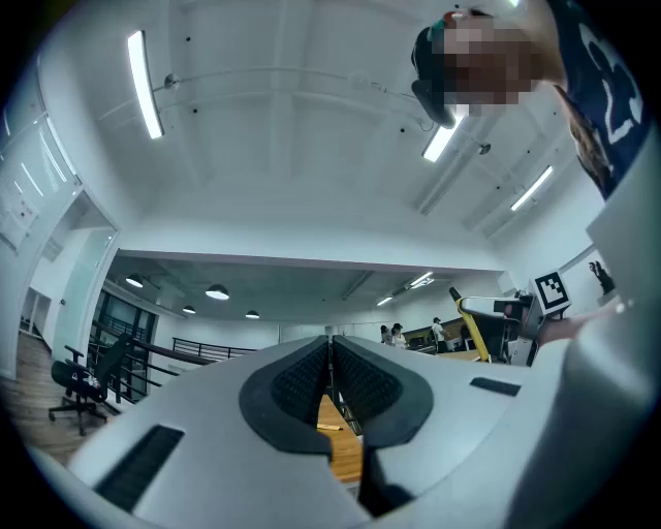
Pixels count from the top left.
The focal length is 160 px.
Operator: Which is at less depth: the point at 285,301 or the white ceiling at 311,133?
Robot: white ceiling at 311,133
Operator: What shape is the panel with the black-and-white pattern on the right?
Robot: The patterned panel is square.
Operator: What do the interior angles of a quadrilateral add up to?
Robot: 360 degrees
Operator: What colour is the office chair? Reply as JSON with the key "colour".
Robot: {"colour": "black"}
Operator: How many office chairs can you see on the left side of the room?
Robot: There is one office chair on the left.
